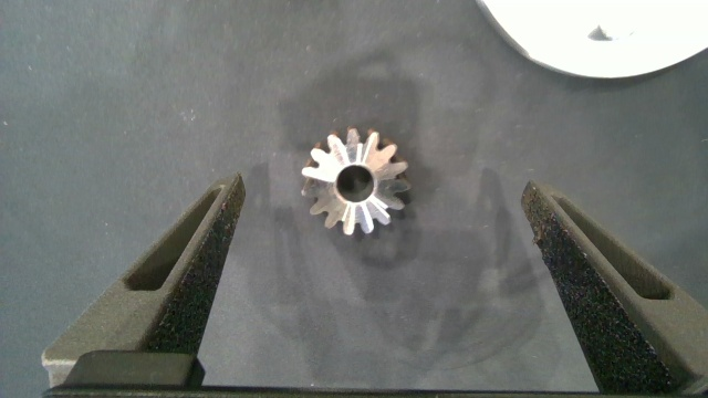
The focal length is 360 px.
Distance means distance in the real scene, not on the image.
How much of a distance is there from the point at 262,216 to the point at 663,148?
19.3cm

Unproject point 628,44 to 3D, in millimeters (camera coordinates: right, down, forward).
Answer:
(117, -65, 151)

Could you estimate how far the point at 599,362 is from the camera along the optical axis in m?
0.08

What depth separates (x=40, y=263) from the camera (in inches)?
6.72

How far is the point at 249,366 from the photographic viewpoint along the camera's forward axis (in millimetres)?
192

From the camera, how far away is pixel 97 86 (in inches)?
5.95

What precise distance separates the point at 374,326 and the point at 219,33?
15.7 cm

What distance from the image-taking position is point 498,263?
182mm

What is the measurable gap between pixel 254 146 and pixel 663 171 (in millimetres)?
195

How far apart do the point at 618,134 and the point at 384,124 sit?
11.1 centimetres

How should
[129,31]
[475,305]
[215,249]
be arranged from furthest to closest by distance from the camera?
1. [475,305]
2. [129,31]
3. [215,249]

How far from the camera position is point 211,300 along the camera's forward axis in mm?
97

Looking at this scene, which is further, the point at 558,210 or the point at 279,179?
the point at 279,179

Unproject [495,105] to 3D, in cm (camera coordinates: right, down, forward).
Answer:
(6.4, -4.2, 16.1)

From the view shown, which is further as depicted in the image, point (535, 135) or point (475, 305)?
point (475, 305)

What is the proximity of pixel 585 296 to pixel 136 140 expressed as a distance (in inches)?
6.93

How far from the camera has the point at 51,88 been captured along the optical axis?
0.15 meters

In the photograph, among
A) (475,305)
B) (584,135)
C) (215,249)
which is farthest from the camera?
(475,305)

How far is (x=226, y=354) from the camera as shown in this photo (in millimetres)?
189

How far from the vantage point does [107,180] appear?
0.16m

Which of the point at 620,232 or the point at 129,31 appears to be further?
the point at 620,232

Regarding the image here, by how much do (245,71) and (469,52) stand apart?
97 millimetres

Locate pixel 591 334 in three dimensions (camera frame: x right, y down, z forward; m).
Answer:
(0.058, 0.033, 0.086)
